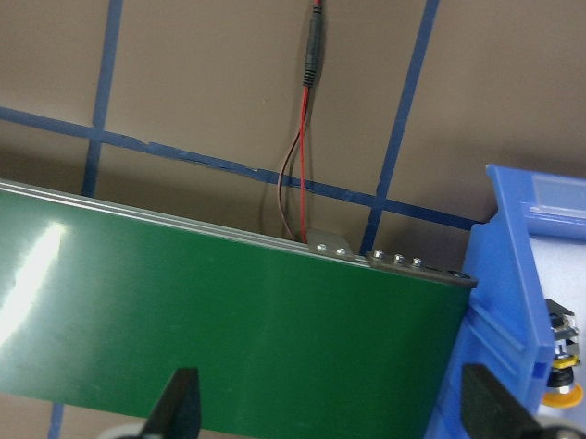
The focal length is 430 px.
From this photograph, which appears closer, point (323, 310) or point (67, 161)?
point (323, 310)

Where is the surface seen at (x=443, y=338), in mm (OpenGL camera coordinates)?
(110, -87, -311)

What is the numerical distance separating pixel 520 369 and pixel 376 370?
0.099 metres

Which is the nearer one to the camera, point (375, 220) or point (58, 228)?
point (58, 228)

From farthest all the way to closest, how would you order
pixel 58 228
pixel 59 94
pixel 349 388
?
pixel 59 94, pixel 349 388, pixel 58 228

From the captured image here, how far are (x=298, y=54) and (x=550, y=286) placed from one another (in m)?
0.279

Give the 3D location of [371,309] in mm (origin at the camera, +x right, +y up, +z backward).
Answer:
(56, -64, -306)

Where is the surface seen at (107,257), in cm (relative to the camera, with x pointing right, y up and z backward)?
(-12.7, -2.6, -29.5)

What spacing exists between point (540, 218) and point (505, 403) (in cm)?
22.8

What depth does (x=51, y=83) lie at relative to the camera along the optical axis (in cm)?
33.8

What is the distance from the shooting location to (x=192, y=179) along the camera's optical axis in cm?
35.5

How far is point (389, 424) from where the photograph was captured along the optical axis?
0.323 meters

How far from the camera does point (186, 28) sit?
13.03 inches

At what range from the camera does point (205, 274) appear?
0.983ft

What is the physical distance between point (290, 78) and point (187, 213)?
140 millimetres

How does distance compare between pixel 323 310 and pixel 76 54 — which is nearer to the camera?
pixel 323 310

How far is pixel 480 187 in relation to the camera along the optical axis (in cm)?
36.1

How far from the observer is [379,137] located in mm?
351

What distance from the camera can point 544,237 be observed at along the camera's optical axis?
13.50 inches

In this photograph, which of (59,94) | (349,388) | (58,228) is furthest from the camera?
(59,94)

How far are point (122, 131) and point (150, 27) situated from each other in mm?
84

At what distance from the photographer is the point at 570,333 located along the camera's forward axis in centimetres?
31.9

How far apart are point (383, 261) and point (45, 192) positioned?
0.241 meters
